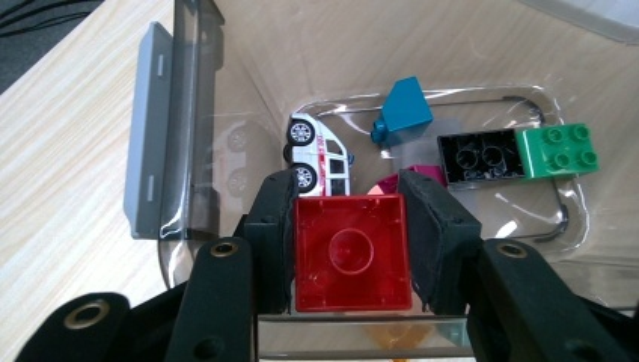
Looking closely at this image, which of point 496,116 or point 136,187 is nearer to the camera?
point 136,187

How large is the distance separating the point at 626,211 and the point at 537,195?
0.186 ft

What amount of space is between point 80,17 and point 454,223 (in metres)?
1.448

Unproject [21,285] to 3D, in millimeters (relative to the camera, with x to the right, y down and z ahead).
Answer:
(-210, 74, 229)

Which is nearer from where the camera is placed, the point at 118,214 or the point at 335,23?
the point at 118,214

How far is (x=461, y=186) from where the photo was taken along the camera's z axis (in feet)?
0.690

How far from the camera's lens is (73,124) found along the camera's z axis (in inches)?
10.23

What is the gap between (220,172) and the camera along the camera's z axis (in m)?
0.129

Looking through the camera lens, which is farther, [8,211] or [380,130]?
[8,211]

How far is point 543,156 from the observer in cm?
20.4

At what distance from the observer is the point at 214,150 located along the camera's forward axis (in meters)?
0.126

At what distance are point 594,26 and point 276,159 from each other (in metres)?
0.257

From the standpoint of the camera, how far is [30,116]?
0.867 feet

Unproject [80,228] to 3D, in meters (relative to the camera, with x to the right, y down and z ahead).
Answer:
(-0.174, 0.034, 0.237)

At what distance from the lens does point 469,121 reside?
0.235m

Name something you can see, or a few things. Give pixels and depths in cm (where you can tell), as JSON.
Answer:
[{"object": "white toy car", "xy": [320, 154], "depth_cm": 19.2}, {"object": "black brick", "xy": [481, 157], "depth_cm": 20.4}, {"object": "green brick", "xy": [558, 151], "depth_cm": 20.3}, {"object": "red brick", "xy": [350, 252], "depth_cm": 8.8}, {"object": "blue block", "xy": [406, 109], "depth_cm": 20.2}, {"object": "clear plastic bin", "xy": [189, 113]}]

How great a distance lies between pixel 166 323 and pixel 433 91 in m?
0.231

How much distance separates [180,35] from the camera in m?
0.122
